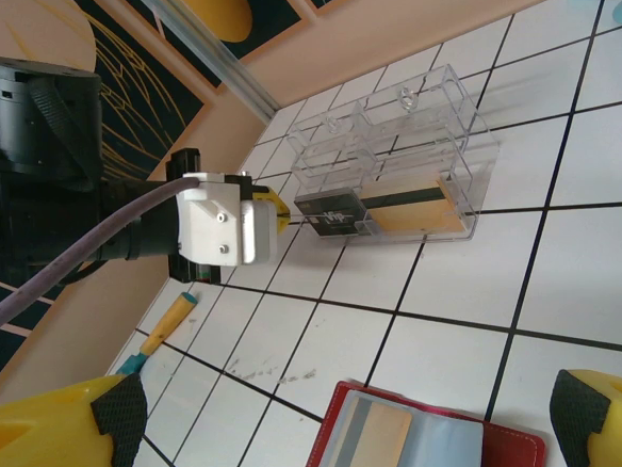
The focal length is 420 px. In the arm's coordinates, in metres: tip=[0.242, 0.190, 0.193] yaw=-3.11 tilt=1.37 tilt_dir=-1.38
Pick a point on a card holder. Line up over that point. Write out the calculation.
Card holder: pixel (519, 460)
Spot straight below the gripper: below the picture
Offset right in the picture ≈ -0.019 m
Offset up in the picture ≈ 0.044 m
Picture right, in the arm's axes = (cos(yaw), sin(yaw)) = (cos(-3.11), sin(-3.11)) = (-1.000, -0.032)
Picture up, in the arm's axes = (-sin(yaw), cos(yaw)) = (0.032, -1.000)
Move = offset right × picture right + offset up × picture up = -0.019 × (-1.000, -0.032) + 0.044 × (0.032, -1.000) = (0.020, -0.043) m
Target = tip + move = (0.242, 0.190) + (0.020, -0.043) = (0.262, 0.147) m
Distance to move = √(0.020² + (-0.043)²) = 0.047 m
Lined up already (within 0.02 m)? 0.047 ≥ 0.02, so no
